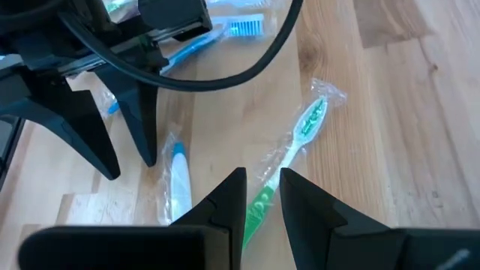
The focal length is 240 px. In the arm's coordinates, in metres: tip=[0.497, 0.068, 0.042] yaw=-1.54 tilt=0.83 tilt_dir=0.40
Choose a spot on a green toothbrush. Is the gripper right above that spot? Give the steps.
Green toothbrush: pixel (292, 154)
Where the gripper would land: (285, 194)
Gap right in the picture ≈ 0.007 m
Gap up in the picture ≈ 0.025 m
Picture right, in the arm's axes = (cos(yaw), sin(yaw)) = (cos(-1.54), sin(-1.54)) = (0.031, -1.000)
Picture up, in the arm's axes = (-sin(yaw), cos(yaw)) = (1.000, 0.031)
Move = gap right * picture right + gap up * picture up = 0.007 * (0.031, -1.000) + 0.025 * (1.000, 0.031) = (0.025, -0.006) m
Goal = tip + move = (0.497, 0.068) + (0.025, -0.006) = (0.522, 0.062) m
Distance to move = sqrt(0.025^2 + (-0.006)^2) = 0.026 m
Lined up (within 0.02 m)? 0.026 >= 0.02, so no
